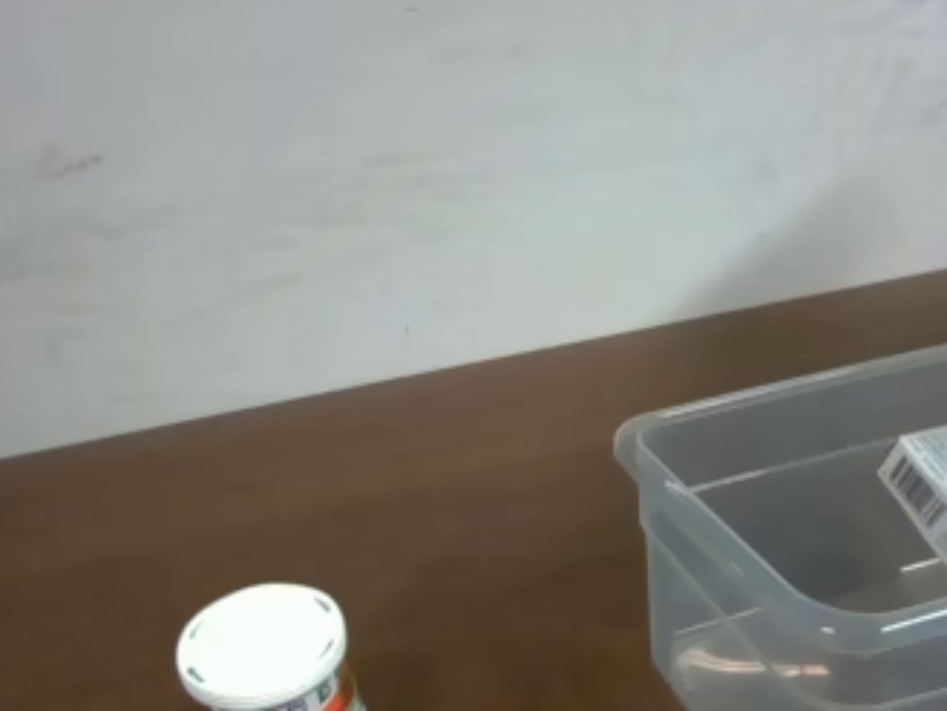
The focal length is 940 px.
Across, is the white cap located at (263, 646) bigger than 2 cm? yes
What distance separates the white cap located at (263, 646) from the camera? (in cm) It's 18.2 cm away.
